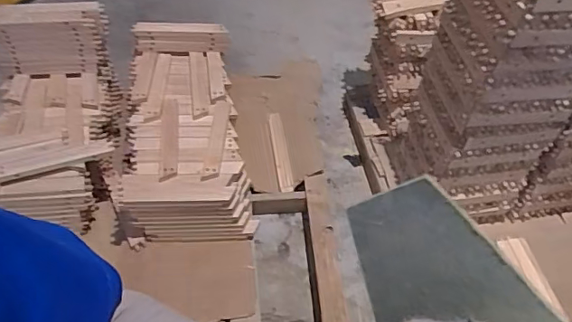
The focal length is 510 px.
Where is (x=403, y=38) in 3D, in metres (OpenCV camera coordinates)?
(0.338, -0.352, 1.451)

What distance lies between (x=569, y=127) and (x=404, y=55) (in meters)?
0.50

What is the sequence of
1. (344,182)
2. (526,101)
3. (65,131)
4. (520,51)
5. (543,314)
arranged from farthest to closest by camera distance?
(344,182) > (65,131) > (526,101) > (520,51) > (543,314)

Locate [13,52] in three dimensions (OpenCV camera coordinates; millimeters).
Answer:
(-787, -314, 1442)

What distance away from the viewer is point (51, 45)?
141.5 cm

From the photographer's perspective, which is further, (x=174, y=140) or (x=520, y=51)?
(x=174, y=140)

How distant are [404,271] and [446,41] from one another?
43.64 inches

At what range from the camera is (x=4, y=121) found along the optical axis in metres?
1.44

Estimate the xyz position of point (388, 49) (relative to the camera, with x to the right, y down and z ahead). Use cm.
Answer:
(30.5, -33.4, 151.0)

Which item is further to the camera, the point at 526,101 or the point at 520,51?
the point at 526,101

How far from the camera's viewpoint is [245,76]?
1.87 meters

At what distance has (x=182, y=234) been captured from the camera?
138.9cm

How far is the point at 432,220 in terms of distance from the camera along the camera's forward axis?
17.6 centimetres

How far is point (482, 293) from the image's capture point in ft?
0.57

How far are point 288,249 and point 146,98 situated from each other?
623 mm

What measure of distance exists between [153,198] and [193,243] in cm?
19.8

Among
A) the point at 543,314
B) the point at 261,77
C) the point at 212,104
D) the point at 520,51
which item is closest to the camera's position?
the point at 543,314

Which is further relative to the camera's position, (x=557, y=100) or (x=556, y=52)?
(x=557, y=100)

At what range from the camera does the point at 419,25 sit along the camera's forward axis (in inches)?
56.72

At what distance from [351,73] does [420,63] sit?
1.650ft

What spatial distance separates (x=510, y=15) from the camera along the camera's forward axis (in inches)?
37.13

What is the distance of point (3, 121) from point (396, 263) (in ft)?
5.01

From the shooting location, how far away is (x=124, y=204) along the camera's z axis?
1289mm
